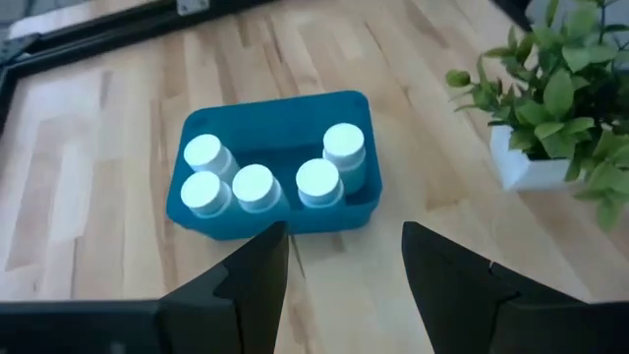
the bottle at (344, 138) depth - 28 cm.
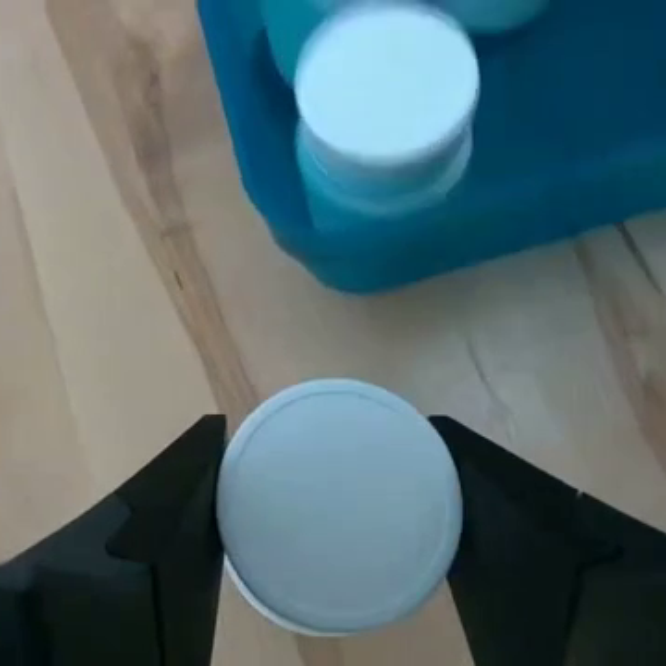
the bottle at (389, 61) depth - 12 cm.
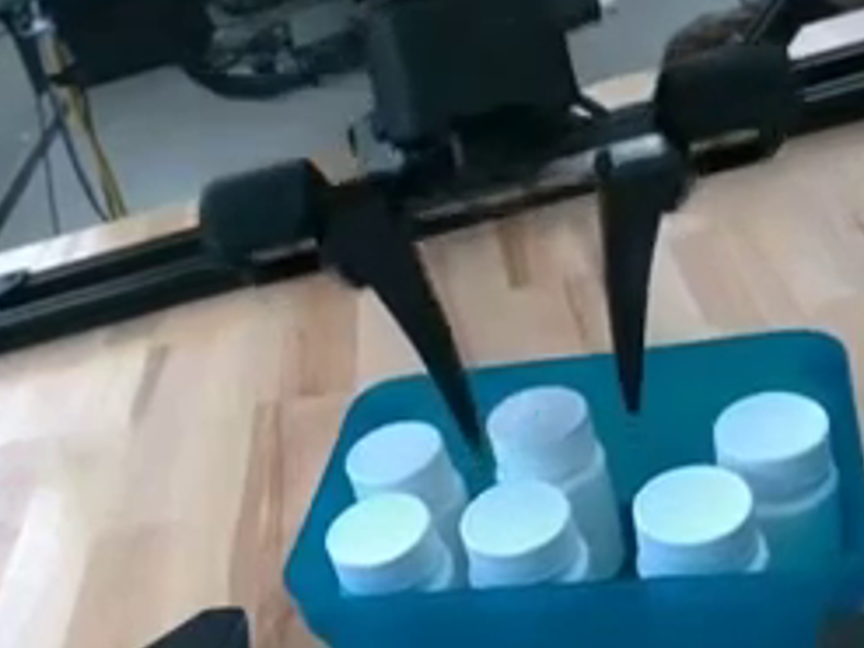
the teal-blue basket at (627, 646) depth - 35 cm.
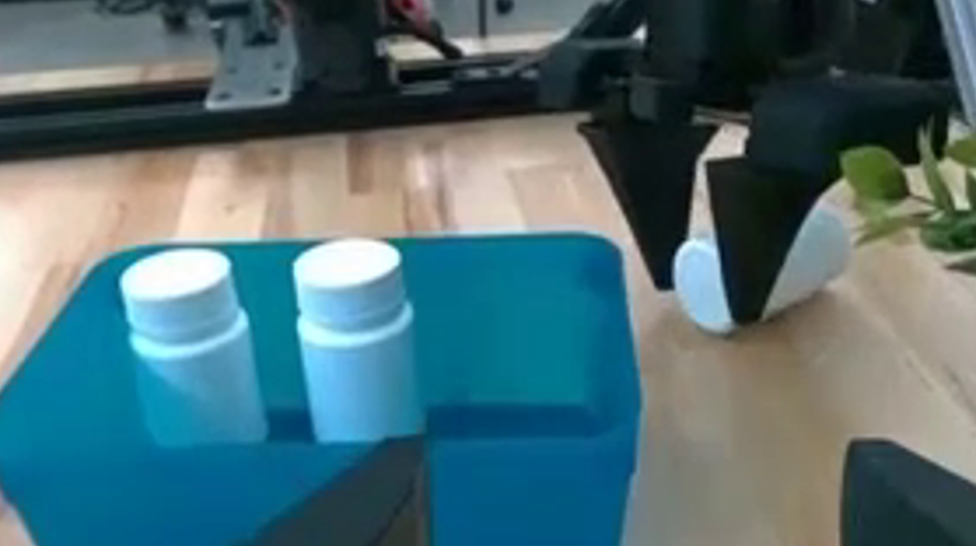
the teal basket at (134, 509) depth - 31 cm.
